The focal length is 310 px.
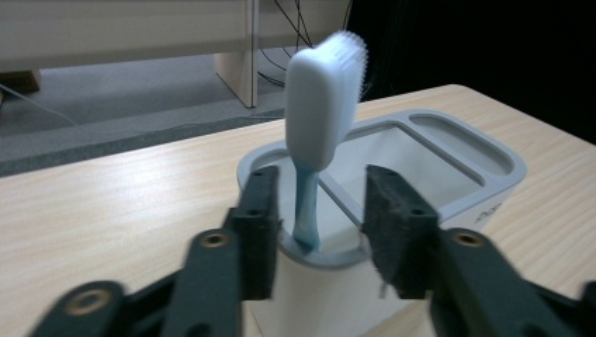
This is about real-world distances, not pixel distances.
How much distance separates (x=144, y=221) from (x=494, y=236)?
1.007 ft

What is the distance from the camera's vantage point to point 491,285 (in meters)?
0.054

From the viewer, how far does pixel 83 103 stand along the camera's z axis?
1.690m

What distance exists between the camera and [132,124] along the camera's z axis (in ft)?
5.157

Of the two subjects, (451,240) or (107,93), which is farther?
(107,93)

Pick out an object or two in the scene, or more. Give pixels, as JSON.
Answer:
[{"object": "white toothbrush", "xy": [319, 104]}]

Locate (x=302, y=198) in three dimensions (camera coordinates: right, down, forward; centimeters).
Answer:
(0.1, 0.9, 9.1)

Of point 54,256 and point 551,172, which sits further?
point 551,172

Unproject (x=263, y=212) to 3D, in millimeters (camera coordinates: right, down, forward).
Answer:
(-8, 11, 75)

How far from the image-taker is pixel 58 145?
138.6 centimetres

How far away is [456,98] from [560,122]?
650 mm

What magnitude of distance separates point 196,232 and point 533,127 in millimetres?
498

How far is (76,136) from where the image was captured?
1.449 metres

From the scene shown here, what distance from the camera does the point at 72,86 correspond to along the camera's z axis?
1.816 meters

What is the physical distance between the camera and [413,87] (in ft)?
4.383

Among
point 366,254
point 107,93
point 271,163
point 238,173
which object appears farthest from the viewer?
point 107,93

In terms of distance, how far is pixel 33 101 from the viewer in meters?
1.633

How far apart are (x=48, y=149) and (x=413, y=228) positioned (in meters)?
1.725
